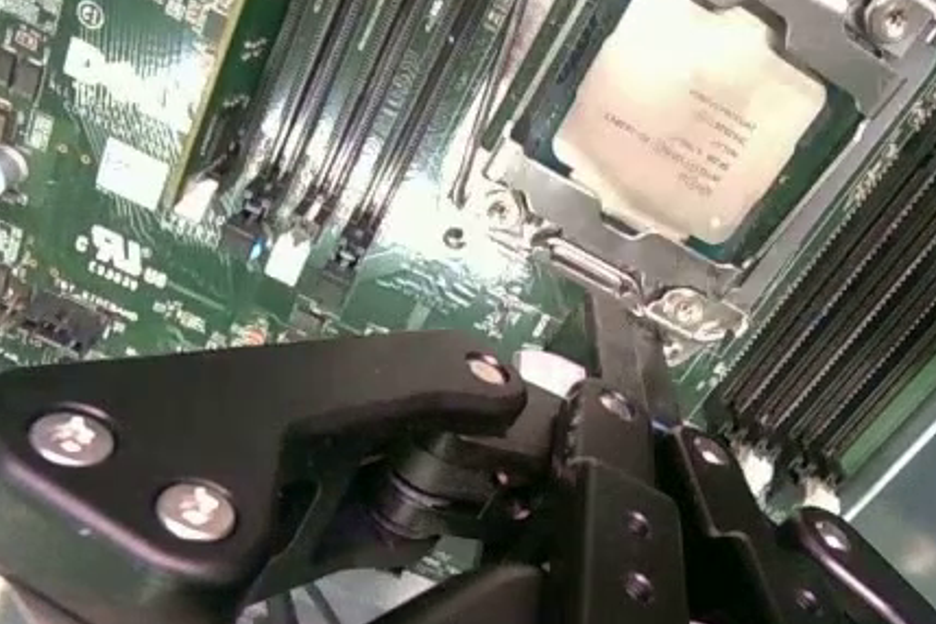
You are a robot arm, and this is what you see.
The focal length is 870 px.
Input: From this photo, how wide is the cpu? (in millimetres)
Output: About 43 mm.
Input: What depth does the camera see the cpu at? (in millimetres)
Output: About 169 mm.
